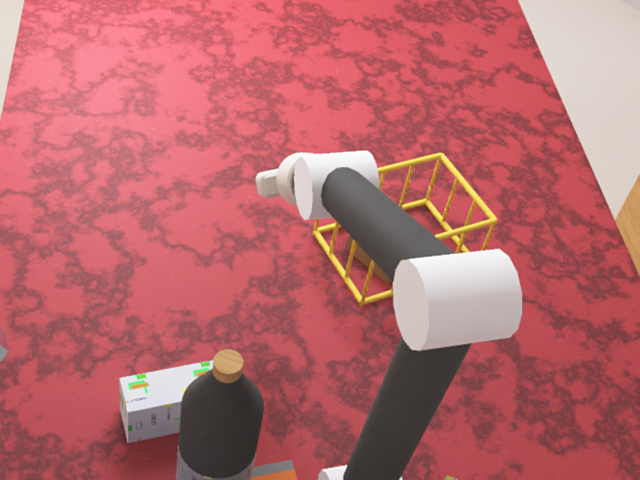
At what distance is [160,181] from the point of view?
1542 millimetres

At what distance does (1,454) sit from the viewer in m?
1.17

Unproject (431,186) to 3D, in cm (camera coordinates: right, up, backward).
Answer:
(18.7, 9.0, -156.6)

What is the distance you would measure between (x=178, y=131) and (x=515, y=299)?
1005 mm

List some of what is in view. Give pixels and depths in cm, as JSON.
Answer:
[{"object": "box", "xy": [156, 400], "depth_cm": 116.9}]

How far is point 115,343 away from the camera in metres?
1.31

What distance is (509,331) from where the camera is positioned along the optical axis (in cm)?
75.9

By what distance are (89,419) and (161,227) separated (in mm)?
362

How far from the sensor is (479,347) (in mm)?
1399

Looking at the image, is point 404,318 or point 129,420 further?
point 129,420

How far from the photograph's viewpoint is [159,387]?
118.3 centimetres

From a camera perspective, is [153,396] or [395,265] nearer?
[395,265]

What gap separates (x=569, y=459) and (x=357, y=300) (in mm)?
381

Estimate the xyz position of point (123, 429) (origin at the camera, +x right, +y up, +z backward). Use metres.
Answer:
(-0.257, -0.247, -1.217)

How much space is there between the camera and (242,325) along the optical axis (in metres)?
1.36

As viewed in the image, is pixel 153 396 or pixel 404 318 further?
pixel 153 396

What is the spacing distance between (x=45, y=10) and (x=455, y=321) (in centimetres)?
136.5

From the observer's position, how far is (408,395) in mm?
842
